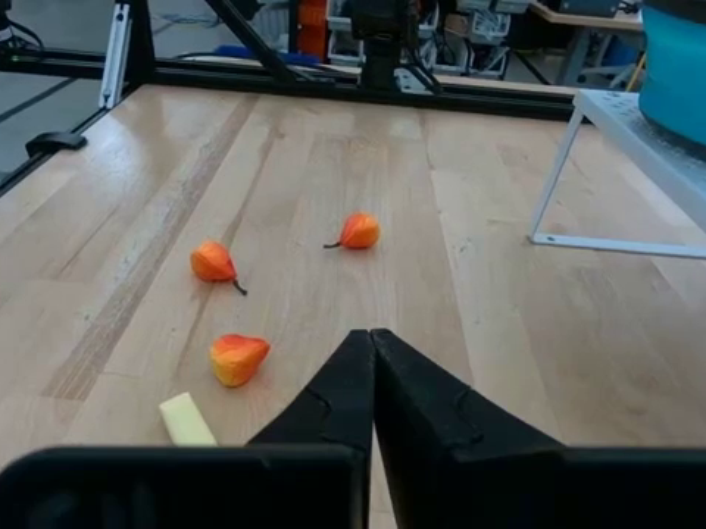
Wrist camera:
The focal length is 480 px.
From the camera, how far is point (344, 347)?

9.4 cm

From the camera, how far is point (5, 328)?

30.4 cm

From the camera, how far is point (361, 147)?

59.0 cm

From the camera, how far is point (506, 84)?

80.5 cm

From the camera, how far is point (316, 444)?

5.7 cm

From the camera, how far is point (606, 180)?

58.3 cm

